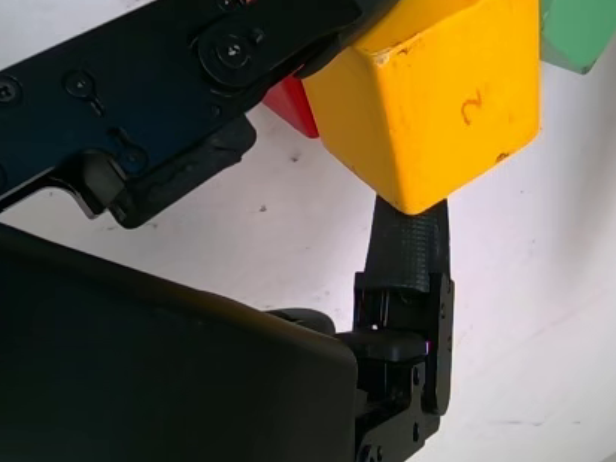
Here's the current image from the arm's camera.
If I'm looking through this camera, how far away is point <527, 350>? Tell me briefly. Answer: Point <527, 350> appears at a camera distance of 483 millimeters.
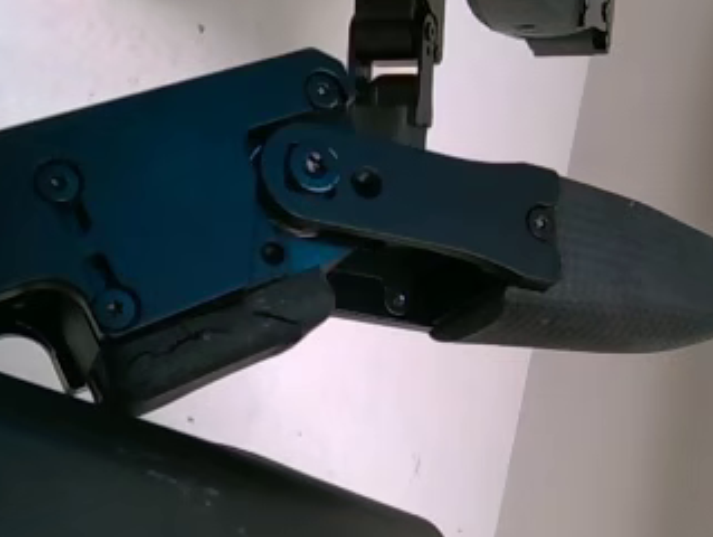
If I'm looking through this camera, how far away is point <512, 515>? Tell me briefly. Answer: Point <512, 515> appears at a camera distance of 899 millimeters.
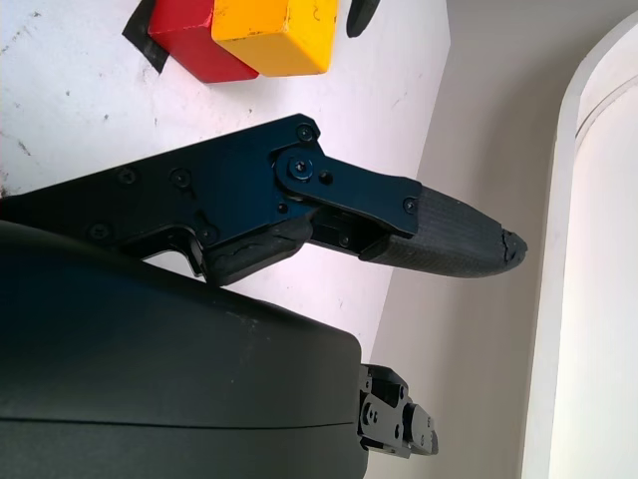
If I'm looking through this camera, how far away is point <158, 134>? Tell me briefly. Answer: Point <158, 134> appears at a camera distance of 242 millimeters.
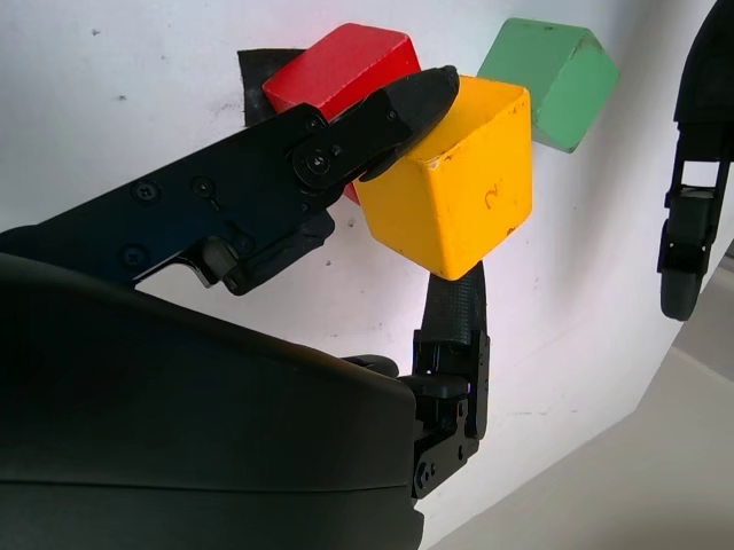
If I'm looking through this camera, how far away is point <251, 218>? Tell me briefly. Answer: Point <251, 218> appears at a camera distance of 83 millimeters.
